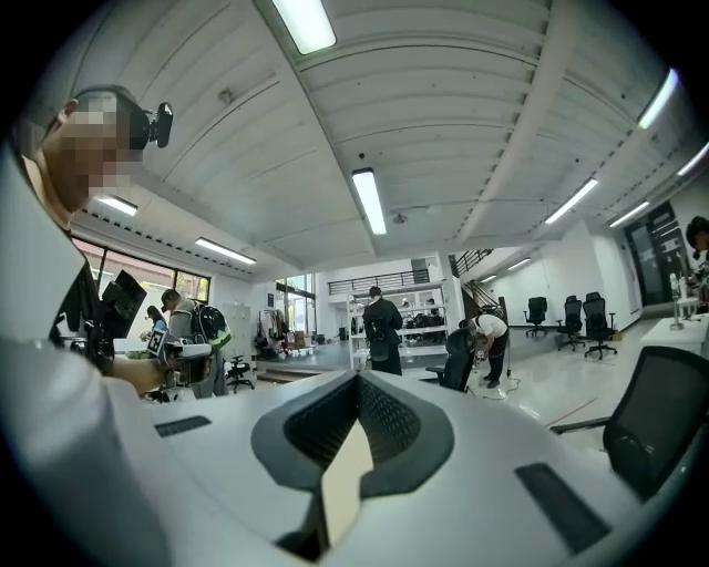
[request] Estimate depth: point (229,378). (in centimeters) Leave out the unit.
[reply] 253.1
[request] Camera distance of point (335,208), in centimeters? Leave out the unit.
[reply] 219.2
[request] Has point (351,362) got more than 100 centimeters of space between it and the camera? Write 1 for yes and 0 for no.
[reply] 1
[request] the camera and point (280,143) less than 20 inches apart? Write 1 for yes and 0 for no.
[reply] 0
